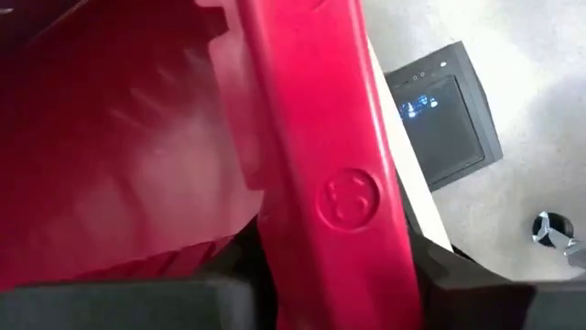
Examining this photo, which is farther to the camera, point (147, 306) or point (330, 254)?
point (330, 254)

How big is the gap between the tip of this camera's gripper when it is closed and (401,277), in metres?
0.052

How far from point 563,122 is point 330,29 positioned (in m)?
1.391

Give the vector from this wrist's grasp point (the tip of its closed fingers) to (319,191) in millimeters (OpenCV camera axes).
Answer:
(-7, -14, -53)

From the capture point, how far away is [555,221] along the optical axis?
3.574 feet

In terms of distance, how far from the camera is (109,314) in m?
0.035

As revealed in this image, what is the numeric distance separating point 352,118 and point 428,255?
0.038 meters

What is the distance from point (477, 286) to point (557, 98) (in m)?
1.367

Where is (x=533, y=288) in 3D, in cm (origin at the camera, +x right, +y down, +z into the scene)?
(2.8, 1.5, 3.5)

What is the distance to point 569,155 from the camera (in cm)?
107.1

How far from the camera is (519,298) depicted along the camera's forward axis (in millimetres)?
37

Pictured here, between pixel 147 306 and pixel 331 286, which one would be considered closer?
pixel 147 306

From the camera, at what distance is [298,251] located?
0.061 m

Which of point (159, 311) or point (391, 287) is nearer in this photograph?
point (159, 311)

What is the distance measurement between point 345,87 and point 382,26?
41.95 inches

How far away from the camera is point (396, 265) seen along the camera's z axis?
5.7cm

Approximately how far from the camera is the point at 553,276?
3.693 feet

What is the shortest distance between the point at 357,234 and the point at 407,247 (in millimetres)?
11

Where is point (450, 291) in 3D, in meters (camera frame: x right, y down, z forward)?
(0.027, 0.022, 0.051)

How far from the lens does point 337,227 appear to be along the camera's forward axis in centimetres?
5.7

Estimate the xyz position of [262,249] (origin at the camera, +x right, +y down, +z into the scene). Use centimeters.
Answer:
(-0.9, 2.0, 7.1)

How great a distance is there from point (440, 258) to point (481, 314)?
0.023 metres

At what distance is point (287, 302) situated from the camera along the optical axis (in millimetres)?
68
